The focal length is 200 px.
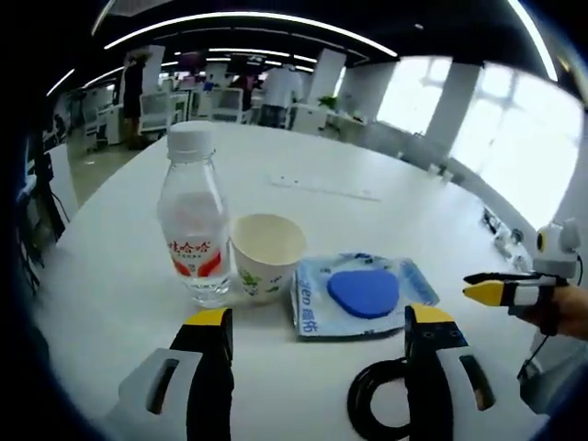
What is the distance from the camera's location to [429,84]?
7.532ft

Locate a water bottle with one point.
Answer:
[194,217]

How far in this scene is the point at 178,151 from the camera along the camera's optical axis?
8.6cm

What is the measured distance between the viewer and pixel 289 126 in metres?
2.73

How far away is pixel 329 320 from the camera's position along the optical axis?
200 mm

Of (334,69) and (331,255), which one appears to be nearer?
(331,255)

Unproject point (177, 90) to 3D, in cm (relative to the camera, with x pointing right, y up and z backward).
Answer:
(-226.1, 228.6, -204.4)

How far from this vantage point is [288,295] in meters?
0.22

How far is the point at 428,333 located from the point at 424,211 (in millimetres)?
576

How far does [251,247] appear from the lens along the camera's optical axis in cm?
20.1

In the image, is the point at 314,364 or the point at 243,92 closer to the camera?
the point at 314,364

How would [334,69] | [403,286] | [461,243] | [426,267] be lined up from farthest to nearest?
[334,69] > [461,243] > [426,267] > [403,286]

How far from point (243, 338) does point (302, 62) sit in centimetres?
625.1

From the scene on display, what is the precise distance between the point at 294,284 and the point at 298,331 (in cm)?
5.3

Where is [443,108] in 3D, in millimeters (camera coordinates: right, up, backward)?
(2061, 1869, -2136)

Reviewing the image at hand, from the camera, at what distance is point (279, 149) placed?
2.022ft

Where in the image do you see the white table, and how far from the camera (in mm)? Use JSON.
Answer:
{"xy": [395, 220], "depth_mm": 436}

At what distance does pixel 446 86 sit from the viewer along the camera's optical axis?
1.96 m

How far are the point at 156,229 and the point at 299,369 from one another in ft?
0.91
